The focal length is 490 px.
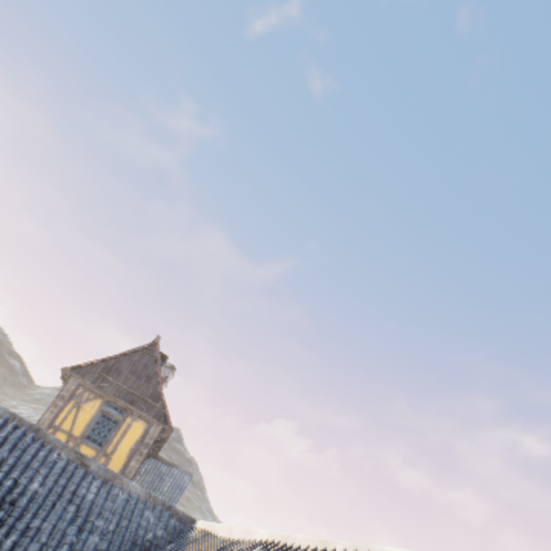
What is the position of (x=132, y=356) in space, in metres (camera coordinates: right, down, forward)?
(-6.01, 3.56, 20.16)

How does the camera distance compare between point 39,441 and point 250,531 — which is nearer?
point 250,531

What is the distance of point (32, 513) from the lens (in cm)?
740

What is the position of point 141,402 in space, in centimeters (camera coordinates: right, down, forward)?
(-545, 532, 1935)

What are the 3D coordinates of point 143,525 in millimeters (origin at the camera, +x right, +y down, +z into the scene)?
(-2446, 4671, 8536)

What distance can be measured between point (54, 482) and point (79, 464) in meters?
0.69

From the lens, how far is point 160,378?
19.8 m

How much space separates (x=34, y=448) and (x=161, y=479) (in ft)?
53.1

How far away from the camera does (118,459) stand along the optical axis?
17.9m

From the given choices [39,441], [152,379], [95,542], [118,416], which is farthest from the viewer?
[152,379]

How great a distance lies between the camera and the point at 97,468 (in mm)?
8897

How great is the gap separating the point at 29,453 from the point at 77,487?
103 centimetres

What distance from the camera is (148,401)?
1944cm

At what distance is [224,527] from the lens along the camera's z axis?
318 inches

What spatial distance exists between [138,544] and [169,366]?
1935cm

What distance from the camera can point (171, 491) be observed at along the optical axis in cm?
2260

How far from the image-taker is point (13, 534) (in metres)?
6.95

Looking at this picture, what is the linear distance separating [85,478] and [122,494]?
76cm

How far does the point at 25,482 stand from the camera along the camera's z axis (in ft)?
25.4

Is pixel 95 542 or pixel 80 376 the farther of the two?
pixel 80 376

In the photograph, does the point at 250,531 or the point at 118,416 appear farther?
the point at 118,416

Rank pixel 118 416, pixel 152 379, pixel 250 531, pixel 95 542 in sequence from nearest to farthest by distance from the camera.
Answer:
pixel 250 531 < pixel 95 542 < pixel 118 416 < pixel 152 379

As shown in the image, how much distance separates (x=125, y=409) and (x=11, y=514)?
39.1 feet
